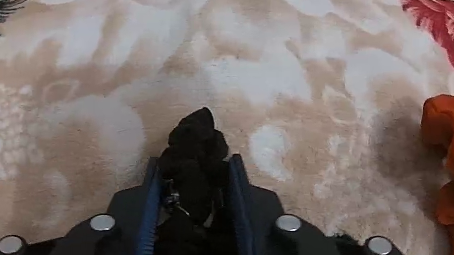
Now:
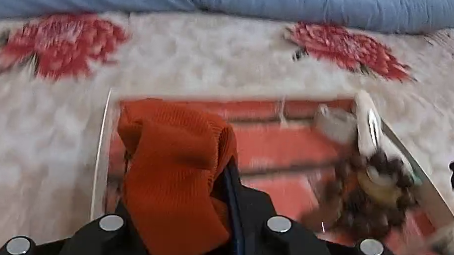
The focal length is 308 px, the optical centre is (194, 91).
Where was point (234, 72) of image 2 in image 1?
out of view
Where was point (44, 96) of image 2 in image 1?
out of view
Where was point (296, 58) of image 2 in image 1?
out of view
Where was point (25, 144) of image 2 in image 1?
out of view
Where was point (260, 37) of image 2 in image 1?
out of view
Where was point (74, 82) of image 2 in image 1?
out of view
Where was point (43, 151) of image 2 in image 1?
out of view
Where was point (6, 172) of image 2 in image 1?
out of view
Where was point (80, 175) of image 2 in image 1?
out of view
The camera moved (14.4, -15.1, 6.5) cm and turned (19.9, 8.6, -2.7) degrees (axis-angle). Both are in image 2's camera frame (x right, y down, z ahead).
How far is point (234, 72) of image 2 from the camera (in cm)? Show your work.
In image 1: out of view, so can't triangulate
Depth by eye ≈ 46.1 cm
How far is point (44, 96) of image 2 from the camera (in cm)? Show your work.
In image 1: out of view, so can't triangulate
Depth by eye ≈ 37.1 cm
